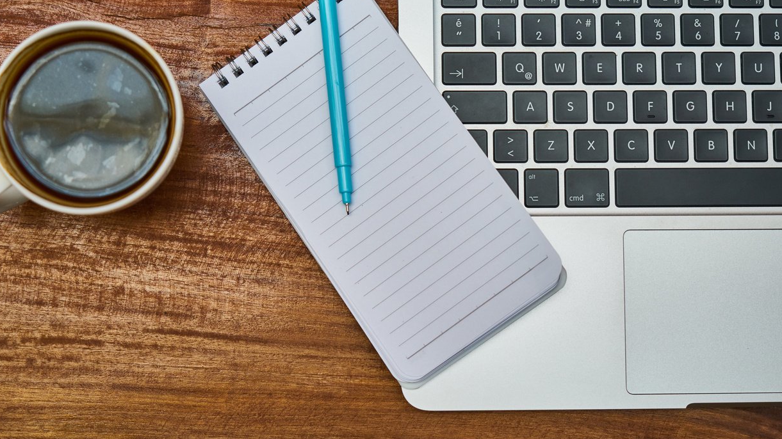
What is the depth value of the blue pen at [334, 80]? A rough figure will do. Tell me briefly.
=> Approximately 428 mm.
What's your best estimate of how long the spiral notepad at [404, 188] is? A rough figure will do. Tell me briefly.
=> Around 177 mm long.
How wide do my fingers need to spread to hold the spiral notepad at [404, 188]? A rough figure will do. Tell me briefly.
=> 93 mm wide.
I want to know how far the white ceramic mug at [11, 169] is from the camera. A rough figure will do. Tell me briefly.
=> 393 mm or so.
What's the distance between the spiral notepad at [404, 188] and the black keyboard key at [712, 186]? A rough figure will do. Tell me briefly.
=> Around 148 mm, point to point.
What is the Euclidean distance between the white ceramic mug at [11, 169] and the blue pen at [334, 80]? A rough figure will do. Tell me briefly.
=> roughly 149 mm
